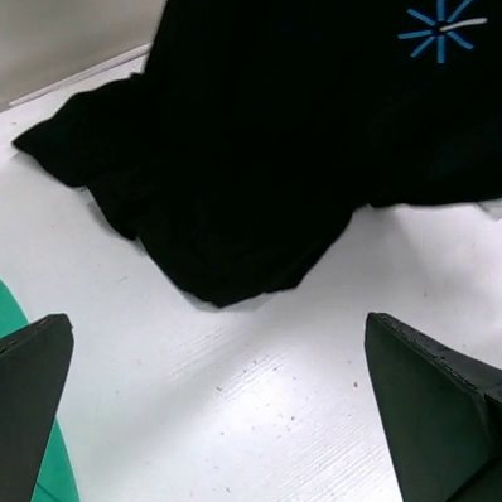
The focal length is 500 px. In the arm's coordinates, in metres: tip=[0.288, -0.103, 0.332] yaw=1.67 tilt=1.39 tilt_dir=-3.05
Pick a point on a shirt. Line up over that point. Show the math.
Shirt: at (307, 125)
Where the gripper would land: (203, 465)
Offset right in the image ≈ 0.092 m
Offset up in the image ≈ 0.302 m
Image right, in the arm's axes = (cos(yaw), sin(yaw)) = (cos(1.67), sin(1.67)) = (-0.099, 0.995)
Image up, in the arm's axes = (-sin(yaw), cos(yaw)) = (-0.995, -0.099)
Move = offset right × image right + offset up × image up = 0.092 × (-0.099, 0.995) + 0.302 × (-0.995, -0.099) = (-0.310, 0.062) m
Target = tip + move = (0.288, -0.103) + (-0.310, 0.062) = (-0.022, -0.041) m
Length of the move = √((-0.310)² + 0.062²) = 0.316 m
Already lined up (within 0.02 m)? 0.316 ≥ 0.02, so no
